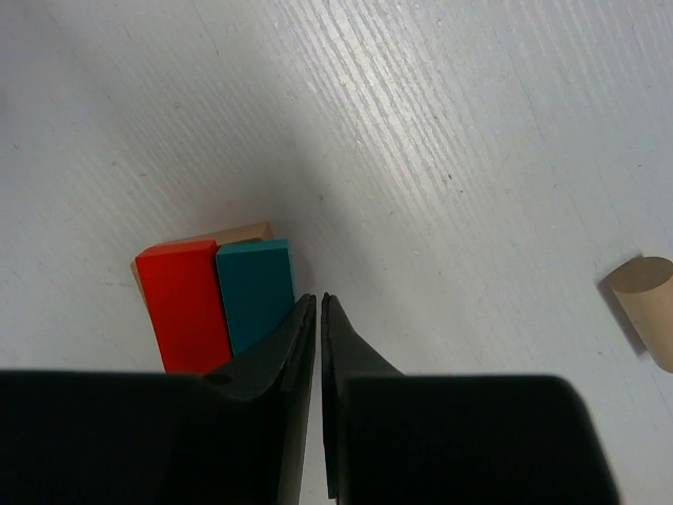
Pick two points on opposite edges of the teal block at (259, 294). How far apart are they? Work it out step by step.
Real span ≈ 2.5 cm
Opposite edges: (223, 301), (294, 289)
Span in pixels = √((294 − 223)² + (301 − 289)²) = 72 px
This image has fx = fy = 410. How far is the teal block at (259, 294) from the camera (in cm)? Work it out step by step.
Distance from the camera = focal length × real span ÷ span in pixels = 410 × 2.5 ÷ 72 = 14.2 cm
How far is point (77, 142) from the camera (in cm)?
15.9
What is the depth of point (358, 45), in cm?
15.4
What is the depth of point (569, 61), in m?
0.159
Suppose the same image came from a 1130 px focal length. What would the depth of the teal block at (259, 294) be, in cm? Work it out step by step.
Distance from the camera = focal length × real span ÷ span in pixels = 1130 × 2.5 ÷ 72 = 39.2 cm
